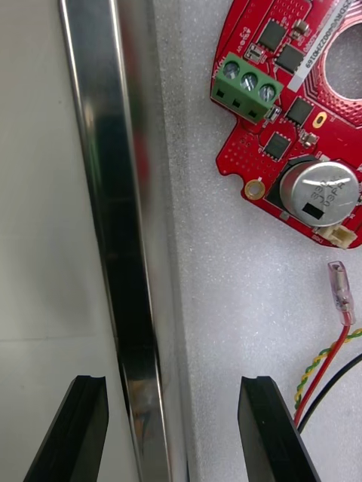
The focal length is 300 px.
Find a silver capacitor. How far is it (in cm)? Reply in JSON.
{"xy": [312, 193], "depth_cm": 7.1}
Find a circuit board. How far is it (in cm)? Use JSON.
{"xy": [273, 69], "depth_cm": 7.9}
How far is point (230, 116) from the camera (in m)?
0.088
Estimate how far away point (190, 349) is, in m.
0.117
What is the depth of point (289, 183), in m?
0.077
